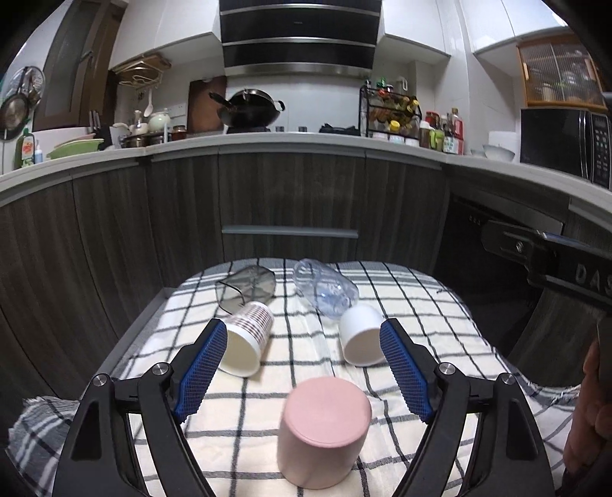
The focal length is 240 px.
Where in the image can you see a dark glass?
(247,287)

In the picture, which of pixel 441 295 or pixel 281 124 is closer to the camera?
pixel 441 295

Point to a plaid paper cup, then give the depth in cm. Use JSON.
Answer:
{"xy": [247, 338], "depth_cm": 24.2}

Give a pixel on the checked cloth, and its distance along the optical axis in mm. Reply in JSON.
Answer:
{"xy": [440, 317], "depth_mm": 373}

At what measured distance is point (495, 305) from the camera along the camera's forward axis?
57.4 cm

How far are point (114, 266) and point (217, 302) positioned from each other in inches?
26.72

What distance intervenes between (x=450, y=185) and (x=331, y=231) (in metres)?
0.583

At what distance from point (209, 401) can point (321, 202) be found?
2.760 ft

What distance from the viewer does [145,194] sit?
2.941 feet

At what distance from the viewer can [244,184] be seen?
2.972ft

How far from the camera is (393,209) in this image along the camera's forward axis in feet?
3.090

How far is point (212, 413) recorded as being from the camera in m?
0.204

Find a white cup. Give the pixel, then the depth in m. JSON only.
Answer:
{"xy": [362, 337], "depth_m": 0.265}

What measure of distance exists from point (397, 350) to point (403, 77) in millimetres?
1665

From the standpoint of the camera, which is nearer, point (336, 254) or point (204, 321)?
point (204, 321)

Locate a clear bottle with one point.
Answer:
[325,293]

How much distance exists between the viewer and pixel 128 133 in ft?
3.533

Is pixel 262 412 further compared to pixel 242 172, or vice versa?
pixel 242 172

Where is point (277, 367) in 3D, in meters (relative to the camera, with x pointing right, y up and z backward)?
(-0.034, -0.141, -0.281)

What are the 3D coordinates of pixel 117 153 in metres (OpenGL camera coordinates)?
(-0.716, 0.405, -0.620)

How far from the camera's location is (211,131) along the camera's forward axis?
128.2cm

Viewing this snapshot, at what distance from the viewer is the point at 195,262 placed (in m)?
1.059

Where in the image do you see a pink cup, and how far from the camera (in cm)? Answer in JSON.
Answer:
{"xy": [323, 430], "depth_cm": 11.1}
